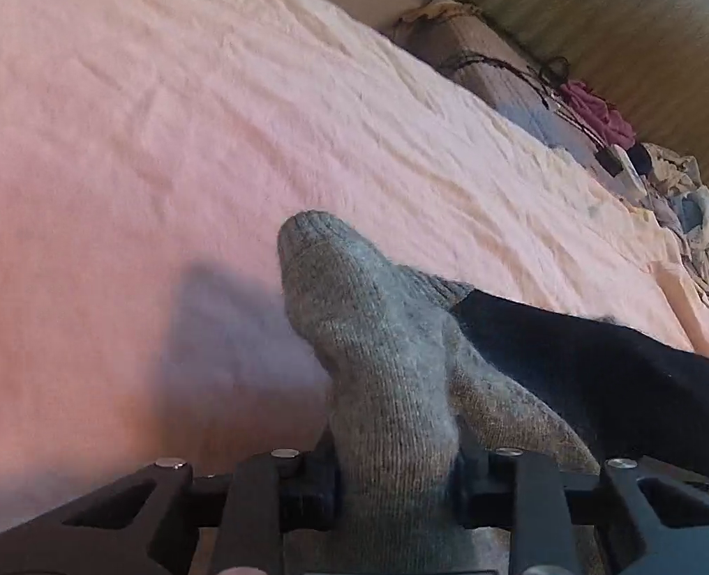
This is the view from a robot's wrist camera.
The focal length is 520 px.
Question: How far from the camera would you say the spot at pixel (x=602, y=286) is? Report lengths in centimeters.
Answer: 49 centimeters.

Question: How far from the camera would you say the spot at pixel (x=661, y=533) is? Report lengths in centimeters.
Answer: 6 centimeters.

Question: How far from the camera would you say the spot at pixel (x=46, y=240) is? Report lengths in centimeters.
Answer: 17 centimeters.

Question: How far from the camera would you say the spot at pixel (x=566, y=291) is? Report lengths in centimeters.
Answer: 43 centimeters.

Question: How far from the camera would you say the spot at pixel (x=428, y=164) is? Report lengths in centimeters.
Answer: 40 centimeters.

Question: How far from the camera would you say the spot at pixel (x=428, y=35) is? Report lengths in centimeters.
Answer: 108 centimeters.

Question: depth of the spot at pixel (x=385, y=221)
Report lengths in centimeters.
Answer: It's about 32 centimeters away.

Question: Distance from the spot at pixel (x=602, y=286) to the spot at pixel (x=566, y=291)? Report lengths in centimeters.
Answer: About 9 centimeters, straight-line.

